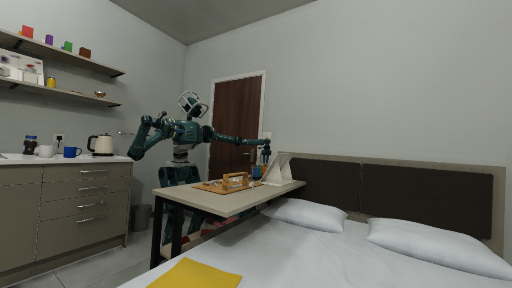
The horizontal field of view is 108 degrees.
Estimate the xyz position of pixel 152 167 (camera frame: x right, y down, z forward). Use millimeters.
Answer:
(-1490, 338, 2708)

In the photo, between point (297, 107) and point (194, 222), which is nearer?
point (194, 222)

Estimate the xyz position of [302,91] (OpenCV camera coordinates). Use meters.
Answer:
(0.500, -0.564, 2.022)

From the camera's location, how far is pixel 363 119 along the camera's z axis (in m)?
1.71

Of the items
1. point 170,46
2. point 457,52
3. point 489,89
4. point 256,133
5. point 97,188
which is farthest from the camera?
point 170,46

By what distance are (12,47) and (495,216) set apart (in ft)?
12.81

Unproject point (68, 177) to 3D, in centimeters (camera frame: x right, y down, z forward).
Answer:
(-152.0, 27.2, 152.5)

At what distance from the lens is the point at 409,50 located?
1560mm

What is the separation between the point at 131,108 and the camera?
2441mm

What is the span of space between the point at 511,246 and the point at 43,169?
330.1cm

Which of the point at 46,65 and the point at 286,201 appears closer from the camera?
the point at 286,201

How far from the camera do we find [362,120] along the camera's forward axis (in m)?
1.71

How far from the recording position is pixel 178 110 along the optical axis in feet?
9.94

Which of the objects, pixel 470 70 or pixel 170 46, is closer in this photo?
pixel 470 70

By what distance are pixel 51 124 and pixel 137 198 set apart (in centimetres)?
123.5

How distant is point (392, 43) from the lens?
5.329 ft

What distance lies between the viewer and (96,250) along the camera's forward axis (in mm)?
1757

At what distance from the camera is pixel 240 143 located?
1.90 m

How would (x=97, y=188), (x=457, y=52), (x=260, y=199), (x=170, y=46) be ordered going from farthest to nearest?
(x=170, y=46) > (x=97, y=188) > (x=457, y=52) > (x=260, y=199)

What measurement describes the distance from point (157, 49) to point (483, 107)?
11.445 feet

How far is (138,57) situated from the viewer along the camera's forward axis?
2.49m

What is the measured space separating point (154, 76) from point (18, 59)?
1253mm

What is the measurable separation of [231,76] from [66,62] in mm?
1700
